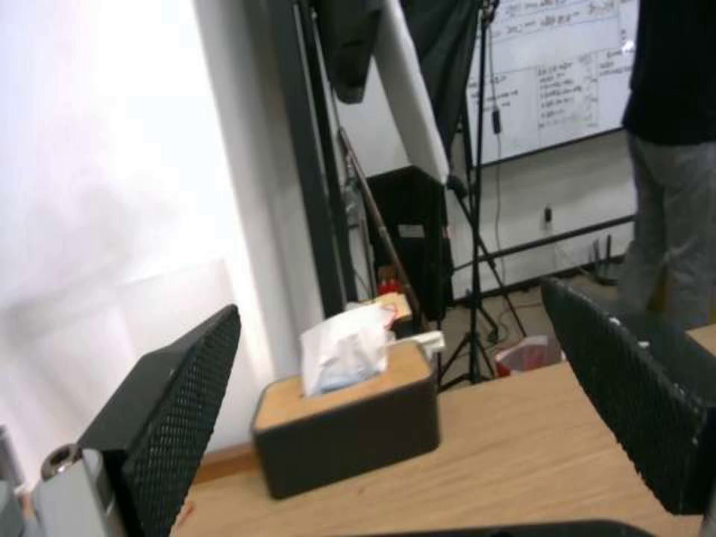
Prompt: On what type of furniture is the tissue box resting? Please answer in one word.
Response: Table

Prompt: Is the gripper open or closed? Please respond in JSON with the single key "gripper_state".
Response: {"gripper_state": "open"}

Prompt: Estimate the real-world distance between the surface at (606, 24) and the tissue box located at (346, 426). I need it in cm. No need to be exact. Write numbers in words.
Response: Two hundred fifty centimetres

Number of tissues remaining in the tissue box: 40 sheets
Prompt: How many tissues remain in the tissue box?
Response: There are 40 sheets remaining in the tissue box.

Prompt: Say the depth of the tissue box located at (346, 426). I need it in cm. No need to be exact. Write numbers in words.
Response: Forty-six centimetres

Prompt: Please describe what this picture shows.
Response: The picture shows a tissue box on a wooden table between the two dark fingers of a gripper, with stands, a whiteboard and a standing person in the background.

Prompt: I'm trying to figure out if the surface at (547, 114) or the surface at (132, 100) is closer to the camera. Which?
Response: The surface at (132, 100)

